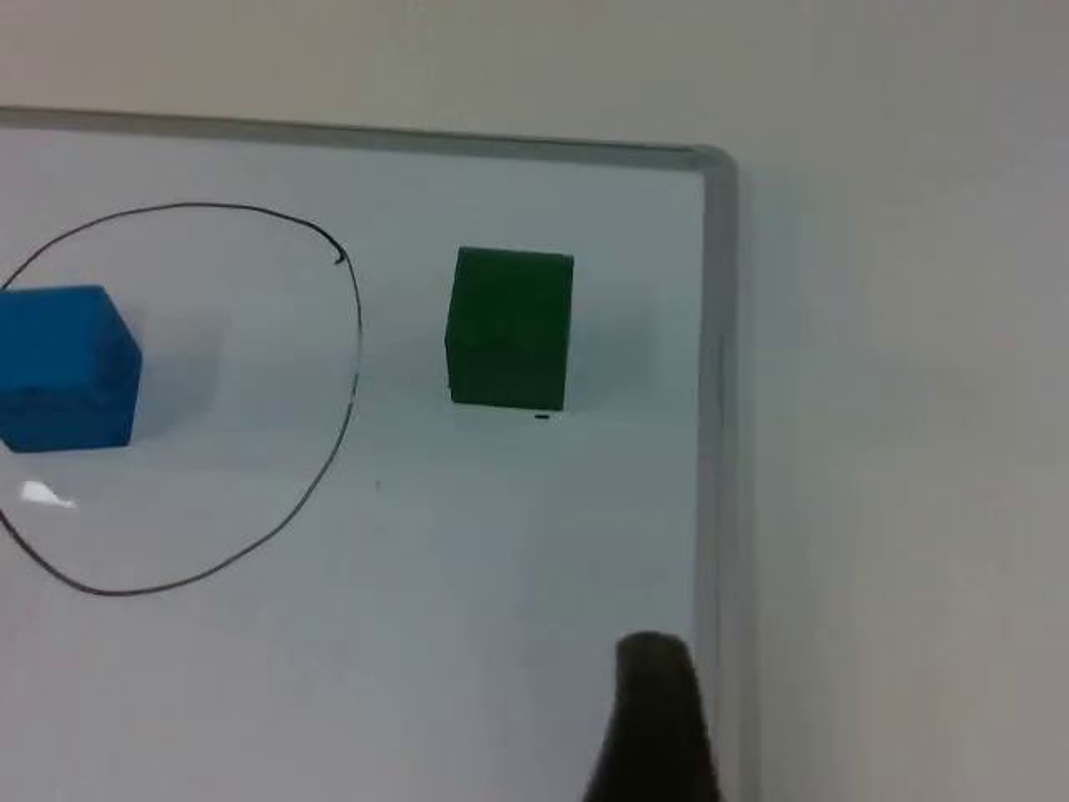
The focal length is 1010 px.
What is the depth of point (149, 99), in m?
0.564
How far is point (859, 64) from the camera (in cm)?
57.5
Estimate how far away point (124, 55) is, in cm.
58.3
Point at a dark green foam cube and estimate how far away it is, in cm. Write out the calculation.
Location: (513, 328)
Edge pixels: (502, 407), (514, 250)
Size in pixels = sqrt((514 - 502)^2 + (407 - 250)^2) = 157 px
Real size ≈ 6.9 cm
Depth = focal length * real size / size in pixels = 1010 * 6.9 / 157 = 44.4 cm
